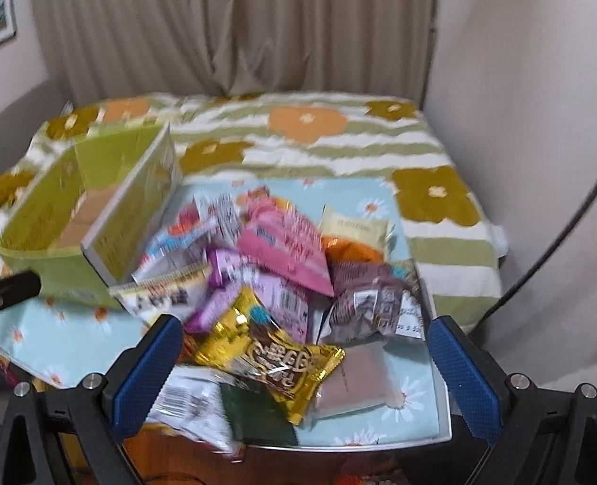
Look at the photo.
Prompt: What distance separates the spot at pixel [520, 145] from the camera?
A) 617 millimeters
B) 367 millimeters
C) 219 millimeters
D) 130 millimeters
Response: A) 617 millimeters

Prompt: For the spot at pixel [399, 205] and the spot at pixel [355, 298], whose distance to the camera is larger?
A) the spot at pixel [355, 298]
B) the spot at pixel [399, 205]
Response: B) the spot at pixel [399, 205]

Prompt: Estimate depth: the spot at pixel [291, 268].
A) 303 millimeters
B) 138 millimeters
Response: A) 303 millimeters

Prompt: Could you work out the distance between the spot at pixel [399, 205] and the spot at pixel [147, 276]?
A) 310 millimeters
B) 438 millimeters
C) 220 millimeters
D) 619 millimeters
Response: D) 619 millimeters

